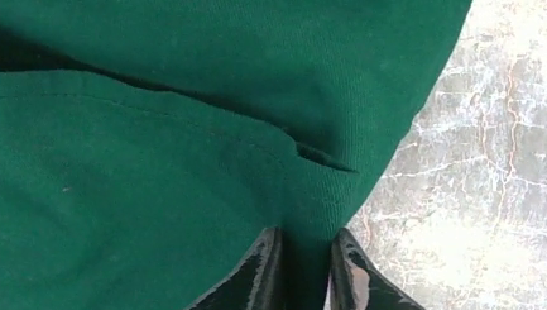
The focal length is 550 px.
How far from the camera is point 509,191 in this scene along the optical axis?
209 mm

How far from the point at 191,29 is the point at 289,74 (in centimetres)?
3.0

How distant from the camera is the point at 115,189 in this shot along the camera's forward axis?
0.604 feet

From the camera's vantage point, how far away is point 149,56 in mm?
159

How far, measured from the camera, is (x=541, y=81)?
0.654ft

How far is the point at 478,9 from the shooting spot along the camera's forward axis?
7.72 inches

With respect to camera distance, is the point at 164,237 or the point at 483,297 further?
the point at 483,297

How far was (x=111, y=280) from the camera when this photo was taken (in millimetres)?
197

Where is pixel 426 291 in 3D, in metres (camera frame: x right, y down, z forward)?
(0.063, 0.057, 0.221)

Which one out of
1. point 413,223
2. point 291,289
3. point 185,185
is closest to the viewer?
point 291,289

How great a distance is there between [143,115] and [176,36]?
0.033 metres

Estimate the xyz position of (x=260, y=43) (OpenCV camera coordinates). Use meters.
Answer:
(-0.003, -0.030, 0.148)

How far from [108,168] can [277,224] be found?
2.44 inches

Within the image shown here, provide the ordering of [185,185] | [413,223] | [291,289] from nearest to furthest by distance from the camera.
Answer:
[291,289], [185,185], [413,223]

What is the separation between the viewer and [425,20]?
0.154m

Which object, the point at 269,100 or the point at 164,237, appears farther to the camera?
the point at 164,237

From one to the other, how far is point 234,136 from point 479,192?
10.4 centimetres

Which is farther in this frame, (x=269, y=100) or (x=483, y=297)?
(x=483, y=297)

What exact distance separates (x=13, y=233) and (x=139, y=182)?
0.050m

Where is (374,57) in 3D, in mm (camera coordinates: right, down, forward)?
(27, -26, 147)

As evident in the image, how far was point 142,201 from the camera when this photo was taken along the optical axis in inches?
7.29

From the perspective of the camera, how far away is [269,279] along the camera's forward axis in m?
0.104

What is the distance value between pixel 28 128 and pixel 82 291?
2.42 inches
